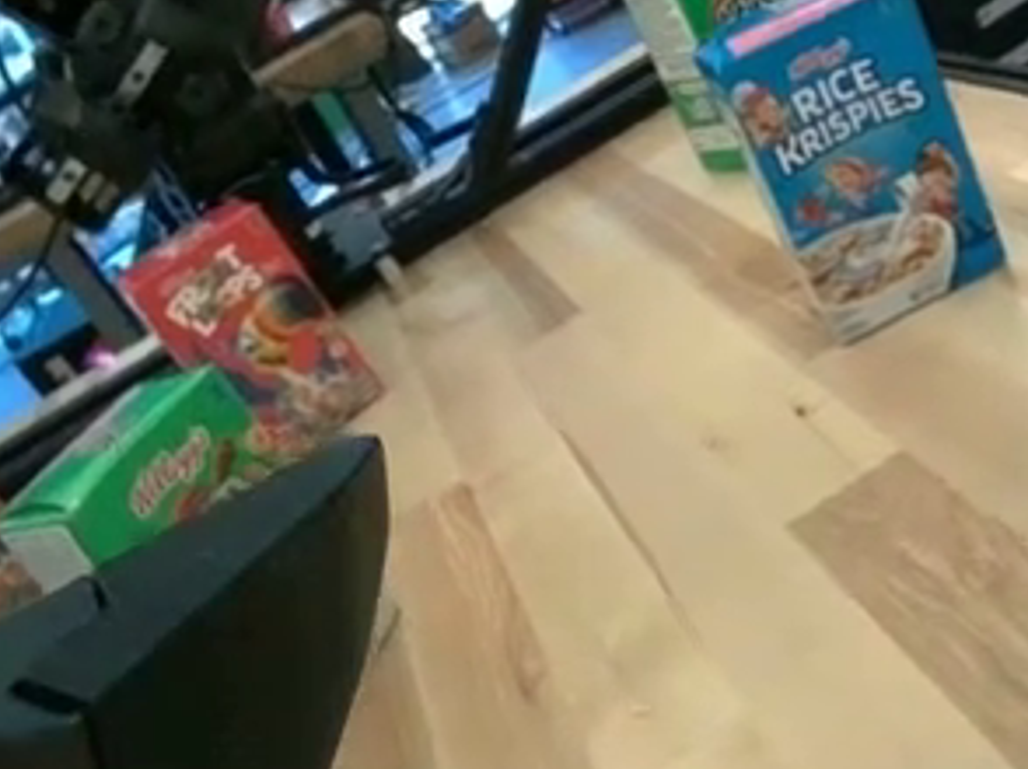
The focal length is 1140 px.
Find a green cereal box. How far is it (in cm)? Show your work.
Location: (162, 456)
Edge pixels: (5, 539), (247, 406)
Size in the image = √((247 - 5)² + (539 - 406)²) = 276 px
True size ≈ 10.6 cm
Depth = focal length · true size / size in the image = 1140 · 10.6 / 276 = 43.8 cm
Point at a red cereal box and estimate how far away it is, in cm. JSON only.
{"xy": [225, 295], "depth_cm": 56.8}
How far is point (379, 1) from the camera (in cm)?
227.2
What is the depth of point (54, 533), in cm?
37.0
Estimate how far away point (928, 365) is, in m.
0.41
